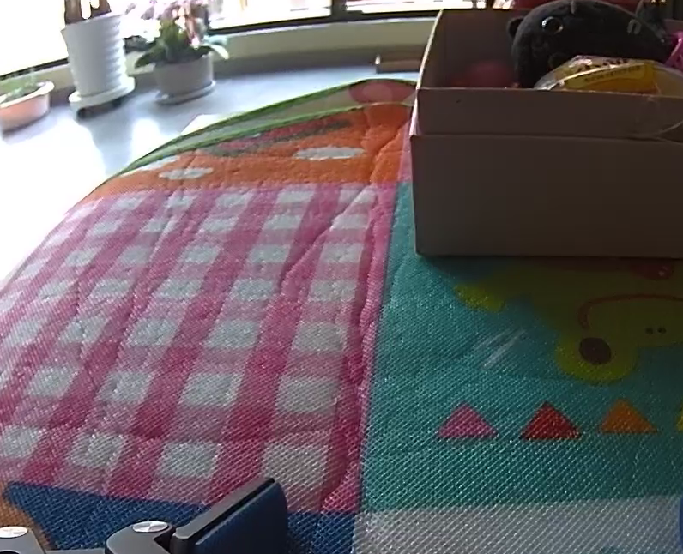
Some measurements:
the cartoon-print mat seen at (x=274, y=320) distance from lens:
22.6 cm.
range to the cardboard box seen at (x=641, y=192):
21.9 cm.
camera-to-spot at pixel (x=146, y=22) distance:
271.2 cm.
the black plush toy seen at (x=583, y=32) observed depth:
28.8 cm.
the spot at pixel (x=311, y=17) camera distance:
286.5 cm.
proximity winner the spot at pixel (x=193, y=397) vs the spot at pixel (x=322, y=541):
The spot at pixel (x=322, y=541).
